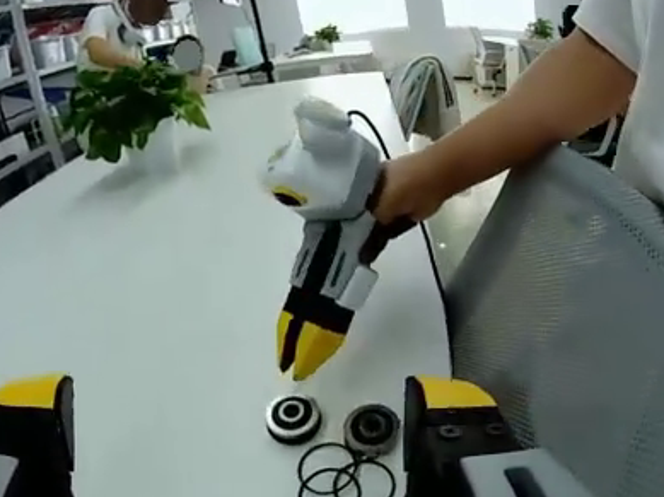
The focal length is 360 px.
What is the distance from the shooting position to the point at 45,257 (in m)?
0.51

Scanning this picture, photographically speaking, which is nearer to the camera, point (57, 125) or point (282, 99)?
point (282, 99)

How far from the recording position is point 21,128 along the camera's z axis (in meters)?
1.93

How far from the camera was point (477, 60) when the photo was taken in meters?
4.57

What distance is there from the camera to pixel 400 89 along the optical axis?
40.71 inches

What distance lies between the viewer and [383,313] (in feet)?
1.21

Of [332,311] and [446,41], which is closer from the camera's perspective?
[332,311]

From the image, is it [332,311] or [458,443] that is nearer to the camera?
[458,443]

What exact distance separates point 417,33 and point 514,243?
5.84 m

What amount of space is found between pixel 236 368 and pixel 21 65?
274.1cm

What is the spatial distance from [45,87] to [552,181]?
3396mm

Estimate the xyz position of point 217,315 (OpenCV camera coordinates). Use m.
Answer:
(-0.124, 0.075, 0.381)

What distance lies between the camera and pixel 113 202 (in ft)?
2.24

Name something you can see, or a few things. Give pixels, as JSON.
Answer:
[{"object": "rings", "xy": [342, 482]}]

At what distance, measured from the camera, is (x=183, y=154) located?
90.0cm

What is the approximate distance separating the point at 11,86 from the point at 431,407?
2.73m

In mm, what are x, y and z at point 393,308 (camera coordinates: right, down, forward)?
(66, 62, 374)

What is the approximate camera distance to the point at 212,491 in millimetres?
216
